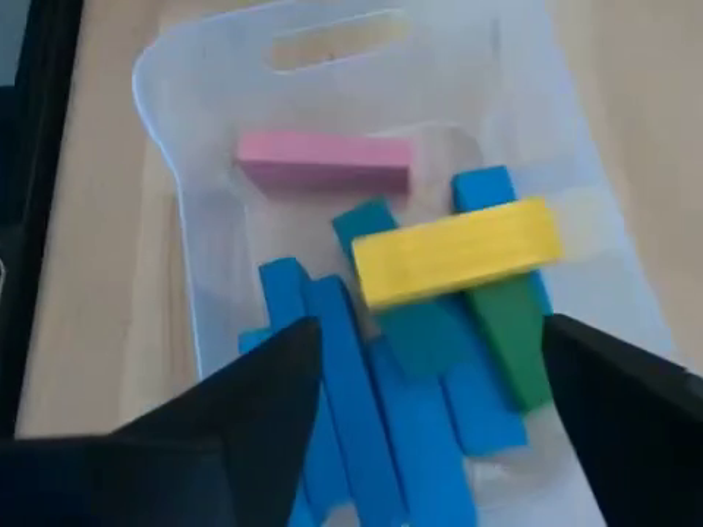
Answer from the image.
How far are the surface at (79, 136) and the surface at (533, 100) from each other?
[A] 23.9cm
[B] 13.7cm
A
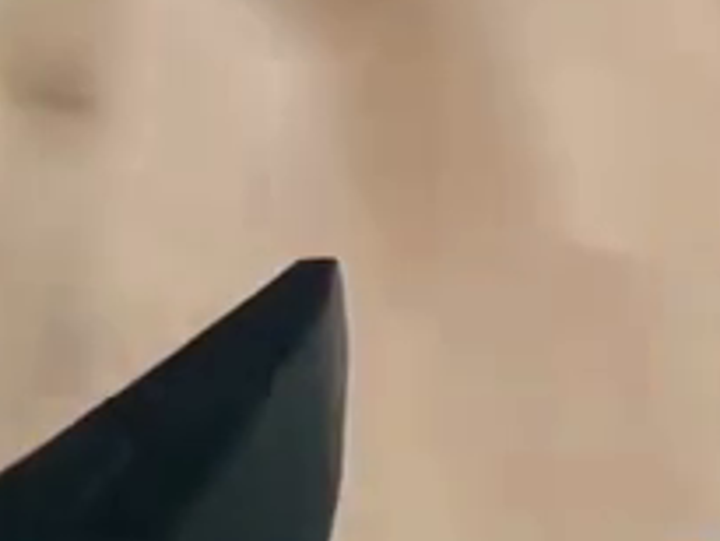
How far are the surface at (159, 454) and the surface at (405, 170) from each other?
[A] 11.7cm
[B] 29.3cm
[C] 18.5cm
B
